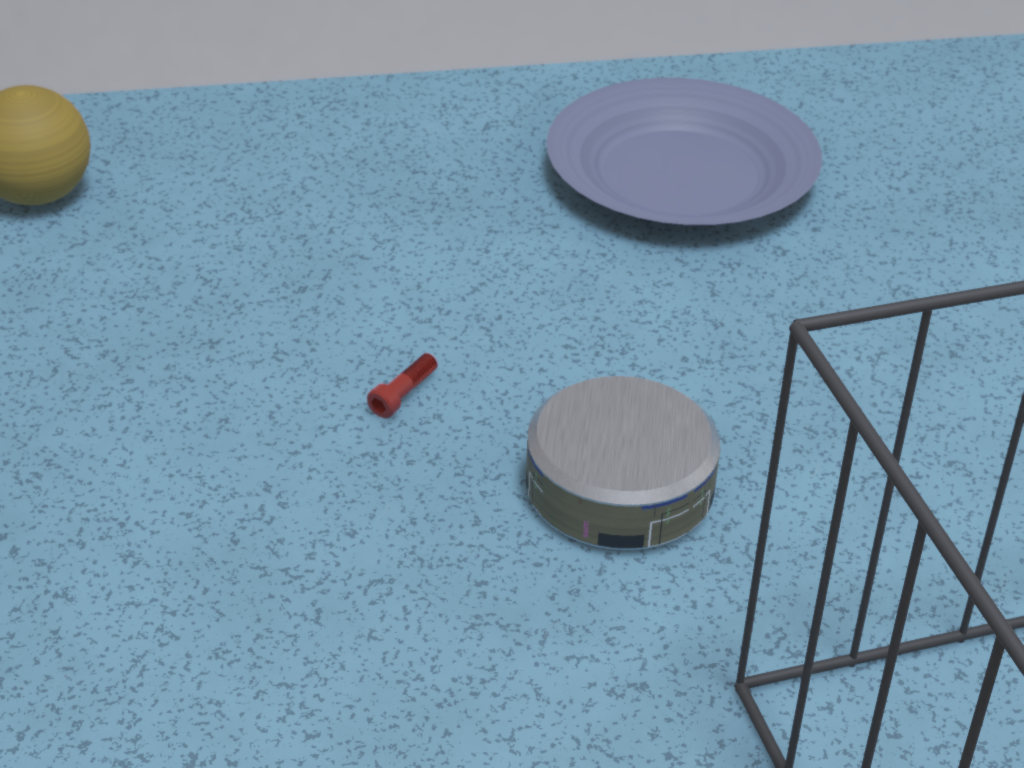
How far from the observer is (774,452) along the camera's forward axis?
628mm

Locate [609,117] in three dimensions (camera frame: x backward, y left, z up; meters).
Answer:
(-1.026, -0.056, 0.154)

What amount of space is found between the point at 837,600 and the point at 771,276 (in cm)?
23.2

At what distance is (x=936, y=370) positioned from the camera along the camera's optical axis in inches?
34.30

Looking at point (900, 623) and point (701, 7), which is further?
point (701, 7)

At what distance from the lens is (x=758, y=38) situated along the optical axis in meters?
2.904

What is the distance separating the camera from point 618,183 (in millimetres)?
987

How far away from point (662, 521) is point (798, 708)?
0.434ft

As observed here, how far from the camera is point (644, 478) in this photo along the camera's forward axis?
0.754 m

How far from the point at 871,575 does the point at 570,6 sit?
2396mm

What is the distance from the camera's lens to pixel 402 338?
88.2 cm

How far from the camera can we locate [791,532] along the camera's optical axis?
2.562 ft

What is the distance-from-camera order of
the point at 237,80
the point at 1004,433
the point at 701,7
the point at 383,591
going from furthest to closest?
the point at 701,7 > the point at 237,80 > the point at 1004,433 > the point at 383,591

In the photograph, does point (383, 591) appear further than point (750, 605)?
Yes

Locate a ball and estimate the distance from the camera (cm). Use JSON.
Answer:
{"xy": [40, 145], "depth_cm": 92.3}

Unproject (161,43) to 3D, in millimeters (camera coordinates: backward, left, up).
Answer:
(-2848, 564, 548)

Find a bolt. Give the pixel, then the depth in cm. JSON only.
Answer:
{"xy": [400, 386], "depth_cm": 83.4}

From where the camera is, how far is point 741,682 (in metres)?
0.706

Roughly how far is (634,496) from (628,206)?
251 mm
